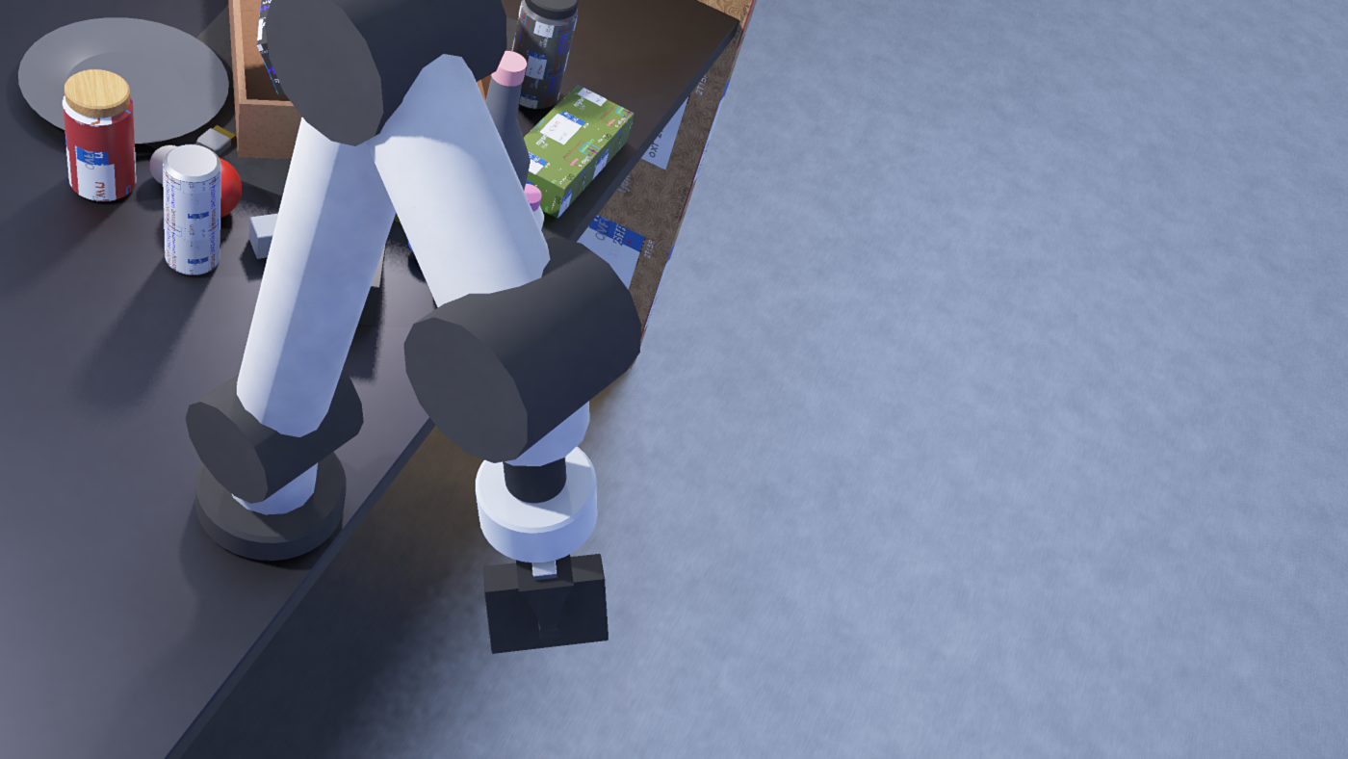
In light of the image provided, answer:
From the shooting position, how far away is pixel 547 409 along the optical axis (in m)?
0.84

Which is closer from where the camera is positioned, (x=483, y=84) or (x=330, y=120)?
(x=330, y=120)

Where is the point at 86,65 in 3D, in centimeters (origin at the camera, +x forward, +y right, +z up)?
(162.5, -66.0, 35.3)

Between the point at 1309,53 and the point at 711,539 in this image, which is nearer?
the point at 711,539

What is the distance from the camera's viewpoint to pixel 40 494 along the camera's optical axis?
49.72 inches

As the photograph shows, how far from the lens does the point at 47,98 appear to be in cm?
156.4

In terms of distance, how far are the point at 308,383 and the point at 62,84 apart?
0.69m

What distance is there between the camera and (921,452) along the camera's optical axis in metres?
2.58

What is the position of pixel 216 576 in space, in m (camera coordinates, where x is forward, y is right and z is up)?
(1.252, -0.396, -0.170)

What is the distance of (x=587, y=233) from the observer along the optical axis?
2.38 m

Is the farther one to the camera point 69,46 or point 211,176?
point 69,46

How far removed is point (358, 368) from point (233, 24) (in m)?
0.48

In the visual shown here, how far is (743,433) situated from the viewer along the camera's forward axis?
98.68 inches

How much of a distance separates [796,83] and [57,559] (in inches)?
90.65

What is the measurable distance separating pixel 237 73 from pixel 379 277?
1.042 feet

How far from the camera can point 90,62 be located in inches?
64.16

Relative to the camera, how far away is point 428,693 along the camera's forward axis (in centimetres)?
204.3
